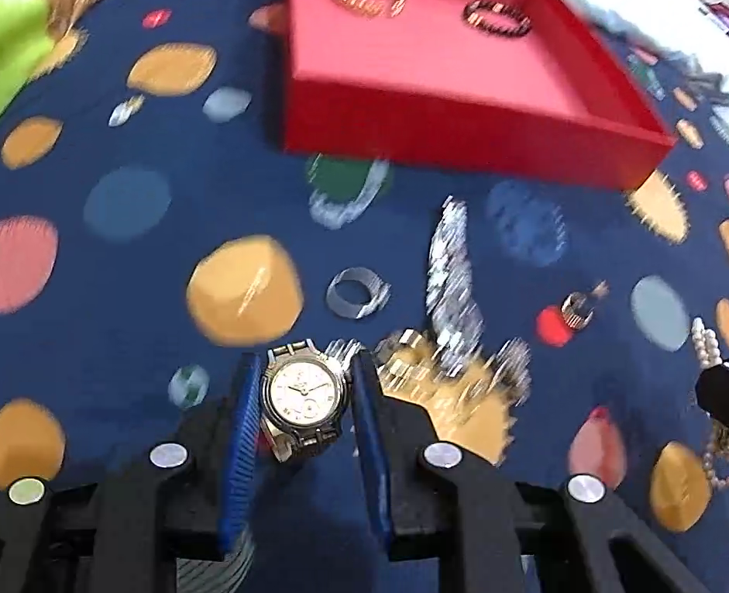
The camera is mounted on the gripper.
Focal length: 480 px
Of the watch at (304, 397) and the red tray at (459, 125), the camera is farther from the red tray.
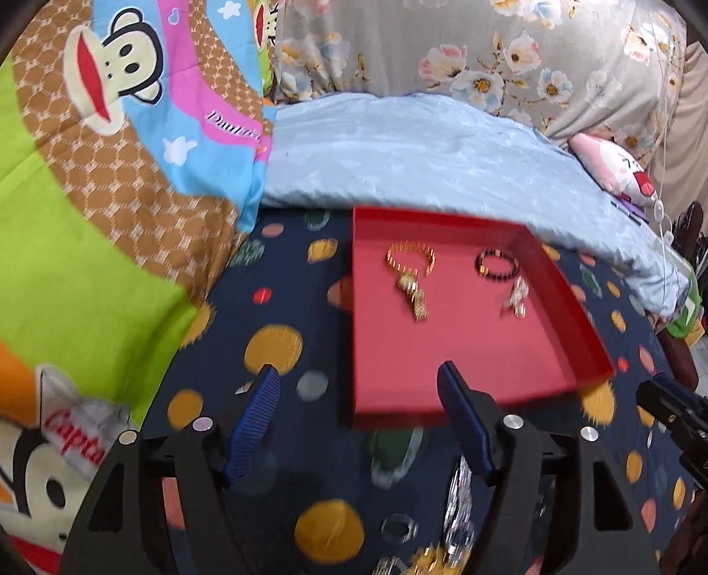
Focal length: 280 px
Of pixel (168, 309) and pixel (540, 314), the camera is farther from pixel (540, 314).
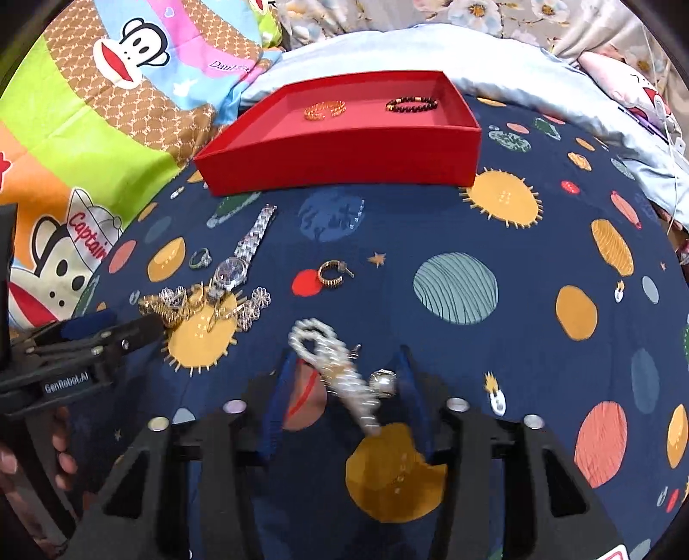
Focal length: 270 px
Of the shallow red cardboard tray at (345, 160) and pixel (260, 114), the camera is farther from pixel (260, 114).
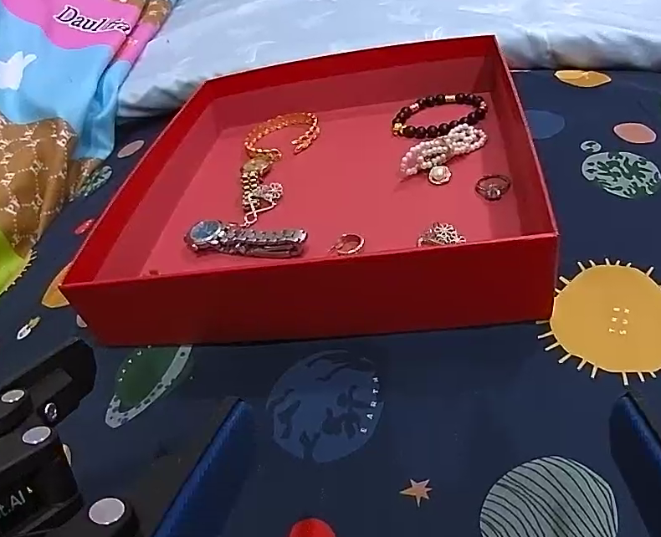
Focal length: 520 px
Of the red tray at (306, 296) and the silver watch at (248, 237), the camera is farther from the silver watch.
